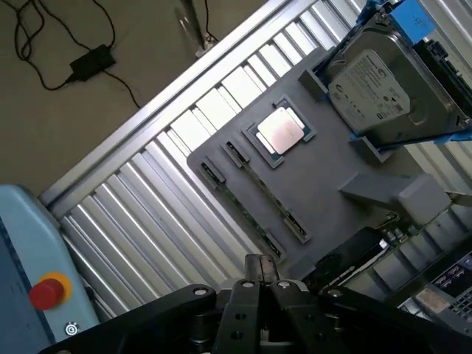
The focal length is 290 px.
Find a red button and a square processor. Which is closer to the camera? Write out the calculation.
Red button: pixel (46, 294), depth ≈ 29.2 cm
Square processor: pixel (281, 130), depth ≈ 32.3 cm
Comparison: 29.2 < 32.3
Answer: red button
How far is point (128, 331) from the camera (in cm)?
8.0
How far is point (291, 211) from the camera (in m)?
0.336
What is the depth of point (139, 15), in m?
1.162
